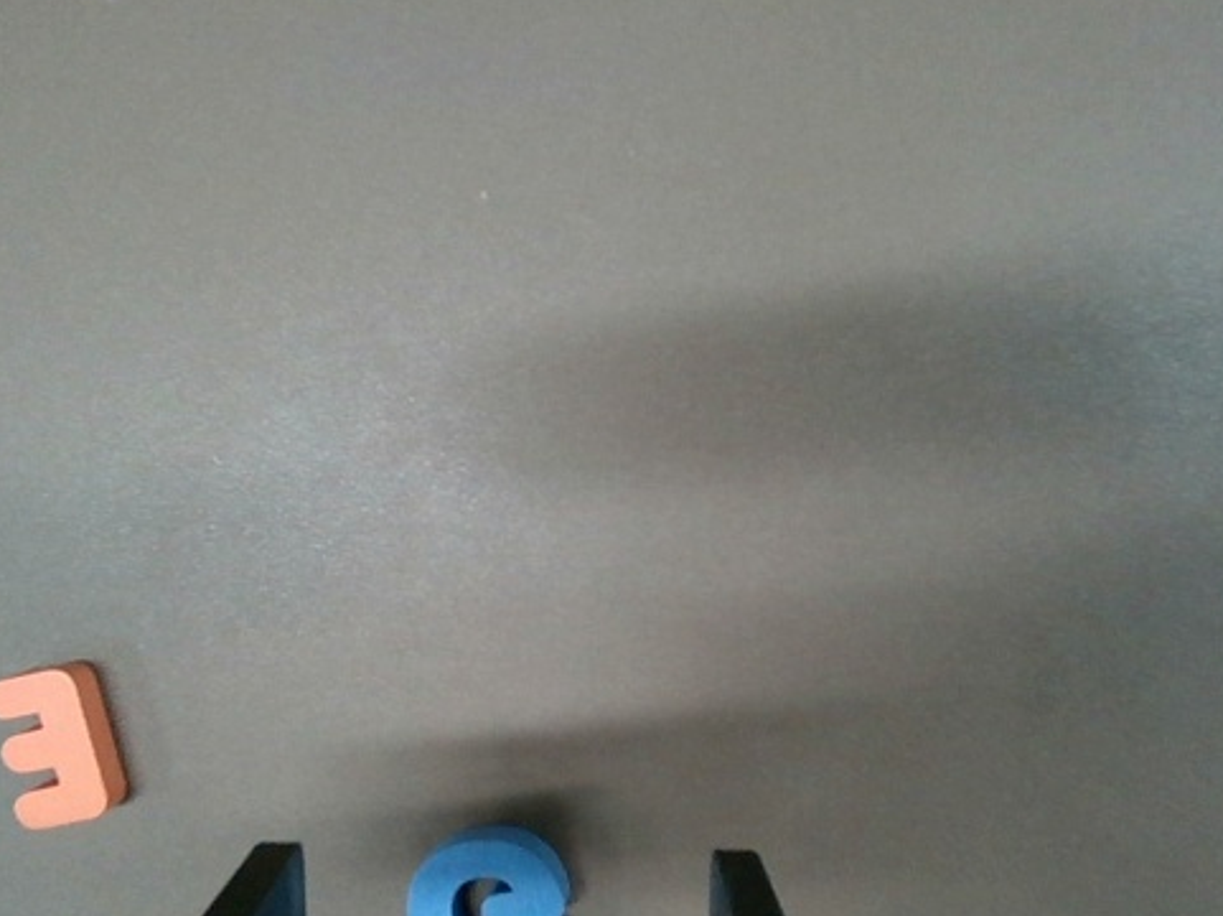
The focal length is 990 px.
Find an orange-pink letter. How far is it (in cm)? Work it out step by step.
Location: (69, 744)
Endpoints: (36, 670), (77, 819)
Size in the image = √((77 − 36)² + (819 − 670)²) = 155 px
Real size ≈ 3.2 cm
Depth = focal length × real size / size in the image = 990 × 3.2 / 155 = 20.4 cm
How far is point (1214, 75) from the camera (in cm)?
16.8
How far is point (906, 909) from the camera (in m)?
0.190
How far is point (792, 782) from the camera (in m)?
0.190
